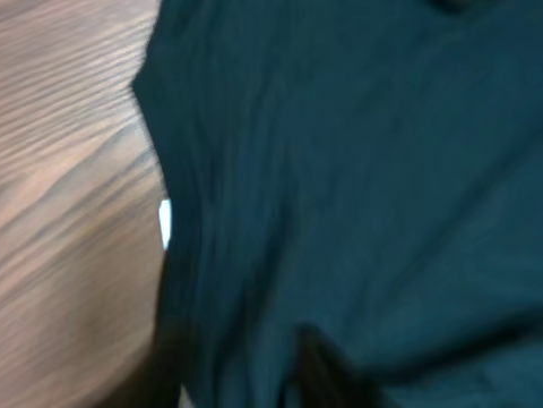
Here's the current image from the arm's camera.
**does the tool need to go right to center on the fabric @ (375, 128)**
yes

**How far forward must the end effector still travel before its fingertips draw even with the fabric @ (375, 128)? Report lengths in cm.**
17.6 centimetres forward.

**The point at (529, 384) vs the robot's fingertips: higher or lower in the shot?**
Lower.

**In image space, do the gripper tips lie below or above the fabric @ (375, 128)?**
Below.

